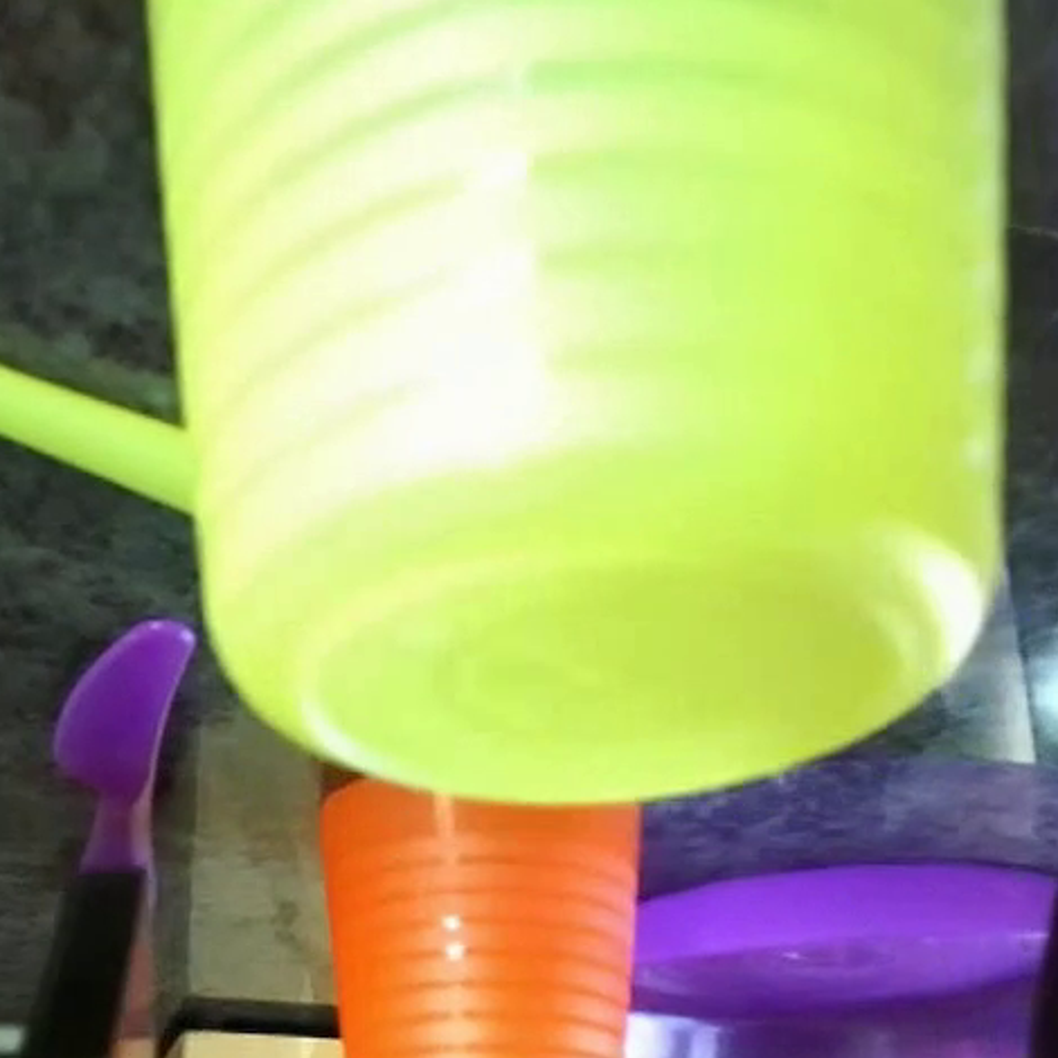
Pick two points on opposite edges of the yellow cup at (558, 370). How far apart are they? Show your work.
Real size ≈ 5.6 cm
Edge pixels: (181, 370), (998, 370)
Apparent size = 998 − 181 = 817 px
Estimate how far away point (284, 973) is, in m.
0.54
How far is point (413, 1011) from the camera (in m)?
0.36
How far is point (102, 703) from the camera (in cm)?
33.2
